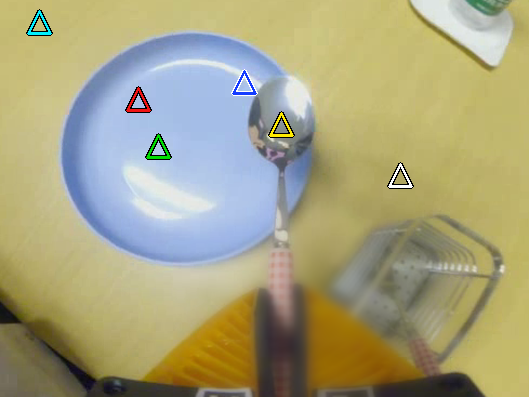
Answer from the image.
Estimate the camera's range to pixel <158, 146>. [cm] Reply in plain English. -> I'd say 29.6 cm.
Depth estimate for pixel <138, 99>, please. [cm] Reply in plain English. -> That's 29.8 cm.
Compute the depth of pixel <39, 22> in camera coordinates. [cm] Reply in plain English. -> That's 32.6 cm.
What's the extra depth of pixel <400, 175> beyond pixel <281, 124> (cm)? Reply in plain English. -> It's 10.2 cm farther away.
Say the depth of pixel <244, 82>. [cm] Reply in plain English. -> Depth: 30.0 cm.
